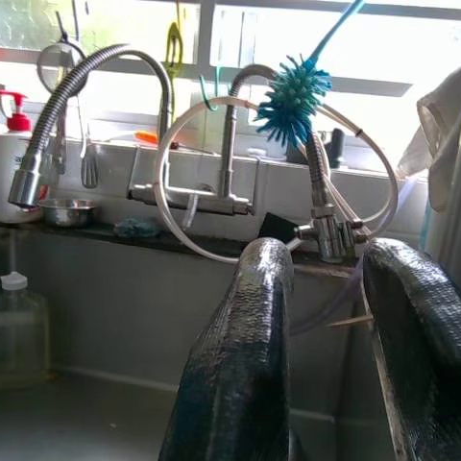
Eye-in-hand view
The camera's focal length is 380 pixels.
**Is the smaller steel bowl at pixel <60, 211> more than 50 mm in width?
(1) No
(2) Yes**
(2)

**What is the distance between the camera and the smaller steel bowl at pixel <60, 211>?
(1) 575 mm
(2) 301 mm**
(1)

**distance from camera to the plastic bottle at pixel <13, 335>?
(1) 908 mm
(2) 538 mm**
(2)

